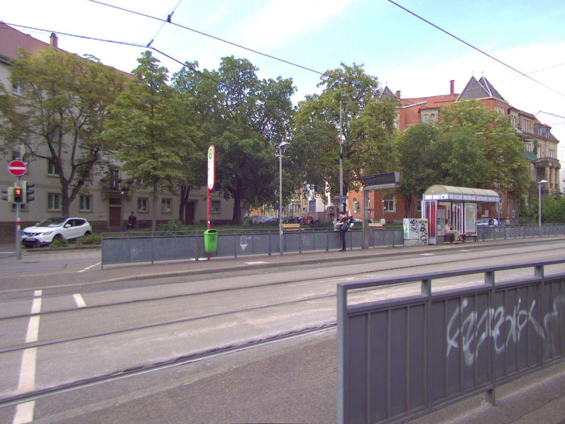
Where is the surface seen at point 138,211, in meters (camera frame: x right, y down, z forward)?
(-16.05, -0.04, 38.23)

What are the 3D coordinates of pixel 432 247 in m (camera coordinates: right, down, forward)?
(6.54, 1.48, 15.44)

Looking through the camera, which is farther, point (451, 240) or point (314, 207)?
point (314, 207)

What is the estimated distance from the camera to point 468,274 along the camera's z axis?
9.05 m

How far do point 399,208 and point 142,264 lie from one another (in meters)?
46.7

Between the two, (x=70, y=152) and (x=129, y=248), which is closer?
(x=129, y=248)

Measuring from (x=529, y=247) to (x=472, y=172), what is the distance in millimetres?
18783

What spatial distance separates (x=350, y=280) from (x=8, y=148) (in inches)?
1212

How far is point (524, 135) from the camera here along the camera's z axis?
164ft

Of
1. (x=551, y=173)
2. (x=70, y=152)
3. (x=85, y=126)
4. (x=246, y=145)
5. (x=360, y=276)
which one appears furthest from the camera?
(x=551, y=173)

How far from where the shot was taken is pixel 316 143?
2846cm

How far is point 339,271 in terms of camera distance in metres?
9.45

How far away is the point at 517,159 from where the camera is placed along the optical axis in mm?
41437

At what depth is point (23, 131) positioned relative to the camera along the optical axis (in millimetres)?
28273

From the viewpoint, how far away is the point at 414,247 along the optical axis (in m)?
14.7

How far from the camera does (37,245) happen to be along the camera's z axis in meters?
15.4

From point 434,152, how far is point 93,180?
34.0 meters

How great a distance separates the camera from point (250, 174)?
25504mm

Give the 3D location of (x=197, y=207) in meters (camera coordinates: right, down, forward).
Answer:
(-10.83, -0.50, 43.78)

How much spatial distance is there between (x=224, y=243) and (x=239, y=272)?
9.58 ft

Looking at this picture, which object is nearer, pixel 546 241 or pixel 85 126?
pixel 546 241

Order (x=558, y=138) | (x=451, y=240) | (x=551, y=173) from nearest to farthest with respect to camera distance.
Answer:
(x=451, y=240), (x=551, y=173), (x=558, y=138)

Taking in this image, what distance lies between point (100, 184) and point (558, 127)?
7870 cm
